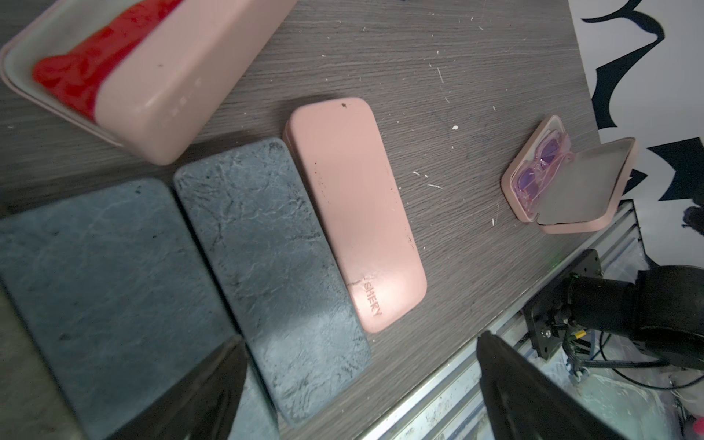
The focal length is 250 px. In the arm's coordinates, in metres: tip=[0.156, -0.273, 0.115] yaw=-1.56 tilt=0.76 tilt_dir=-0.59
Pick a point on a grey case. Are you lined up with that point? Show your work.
Grey case: pixel (248, 206)
Where the gripper would land if it went straight down: (308, 313)
Gap right in the image ≈ -0.037 m
Gap up in the image ≈ 0.059 m
Image right, in the arm's axes = (cos(yaw), sin(yaw)) = (cos(-1.56), sin(-1.56)) = (0.011, -1.000)
Image up, in the arm's axes = (-sin(yaw), cos(yaw)) = (1.000, 0.011)
Move = gap right × image right + gap up × image up = -0.037 × (0.011, -1.000) + 0.059 × (1.000, 0.011) = (0.059, 0.038) m
Goal = tip + move = (0.156, -0.273) + (0.059, 0.038) = (0.215, -0.235) m
Distance to move = √(0.059² + 0.038²) = 0.070 m
Lined up (within 0.02 m)? 0.070 ≥ 0.02, so no
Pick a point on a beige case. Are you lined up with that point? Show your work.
Beige case: pixel (162, 94)
Where the gripper would land if it went straight down: (308, 313)
Gap right in the image ≈ -0.072 m
Gap up in the image ≈ 0.091 m
Image right, in the arm's axes = (cos(yaw), sin(yaw)) = (cos(-1.56), sin(-1.56)) = (0.011, -1.000)
Image up, in the arm's axes = (-sin(yaw), cos(yaw)) = (1.000, 0.011)
Move = gap right × image right + gap up × image up = -0.072 × (0.011, -1.000) + 0.091 × (1.000, 0.011) = (0.090, 0.073) m
Goal = tip + move = (0.156, -0.273) + (0.090, 0.073) = (0.246, -0.200) m
Distance to move = √(0.090² + 0.073²) = 0.116 m
Lined up (within 0.02 m)? 0.116 ≥ 0.02, so no
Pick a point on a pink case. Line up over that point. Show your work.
Pink case: pixel (331, 136)
Where the gripper would land if it went straight down: (308, 313)
Gap right in the image ≈ 0.014 m
Gap up in the image ≈ 0.111 m
Image right, in the arm's axes = (cos(yaw), sin(yaw)) = (cos(-1.56), sin(-1.56)) = (0.011, -1.000)
Image up, in the arm's axes = (-sin(yaw), cos(yaw)) = (1.000, 0.011)
Move = gap right × image right + gap up × image up = 0.014 × (0.011, -1.000) + 0.111 × (1.000, 0.011) = (0.111, -0.013) m
Goal = tip + move = (0.156, -0.273) + (0.111, -0.013) = (0.267, -0.286) m
Distance to move = √(0.111² + (-0.013)²) = 0.112 m
Lined up before moving (within 0.02 m)? 0.112 ≥ 0.02, so no
